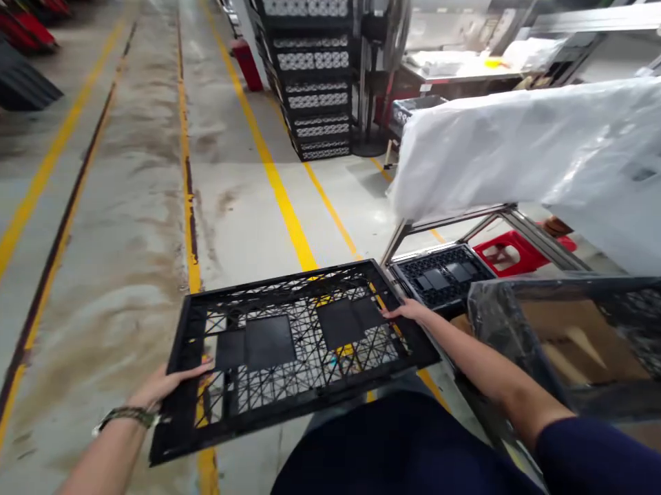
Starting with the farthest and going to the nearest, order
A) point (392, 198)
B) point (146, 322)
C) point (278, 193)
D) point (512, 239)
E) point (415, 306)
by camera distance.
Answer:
1. point (278, 193)
2. point (146, 322)
3. point (512, 239)
4. point (392, 198)
5. point (415, 306)

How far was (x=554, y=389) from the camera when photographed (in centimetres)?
39.9

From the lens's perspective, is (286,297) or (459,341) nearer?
(459,341)

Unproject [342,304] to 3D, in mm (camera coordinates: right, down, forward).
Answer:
(36, 217, 621)

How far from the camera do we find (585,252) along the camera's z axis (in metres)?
1.11

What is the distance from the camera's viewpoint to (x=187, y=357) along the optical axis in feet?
1.66

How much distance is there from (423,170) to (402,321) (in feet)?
1.60

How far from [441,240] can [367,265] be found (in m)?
1.15

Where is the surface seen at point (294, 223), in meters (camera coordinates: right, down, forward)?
(-0.268, -0.249, 1.729)

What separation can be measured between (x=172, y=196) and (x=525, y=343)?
2441mm

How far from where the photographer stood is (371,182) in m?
1.98

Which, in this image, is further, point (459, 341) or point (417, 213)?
point (417, 213)

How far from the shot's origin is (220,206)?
1.89 m

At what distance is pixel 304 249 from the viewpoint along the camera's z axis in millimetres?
1563

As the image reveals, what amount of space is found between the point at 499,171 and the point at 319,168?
177.2 centimetres

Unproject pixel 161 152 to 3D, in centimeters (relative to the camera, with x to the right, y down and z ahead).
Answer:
(-148.6, -112.3, 220.1)

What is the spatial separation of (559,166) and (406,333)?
2.796 ft

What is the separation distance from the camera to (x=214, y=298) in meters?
0.64

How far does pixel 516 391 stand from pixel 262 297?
1.994 feet

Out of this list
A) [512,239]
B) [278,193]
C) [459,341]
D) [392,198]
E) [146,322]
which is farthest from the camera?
[278,193]

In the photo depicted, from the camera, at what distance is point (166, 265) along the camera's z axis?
5.378 ft

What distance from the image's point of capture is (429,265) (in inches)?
47.17

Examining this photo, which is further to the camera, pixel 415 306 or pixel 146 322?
pixel 146 322
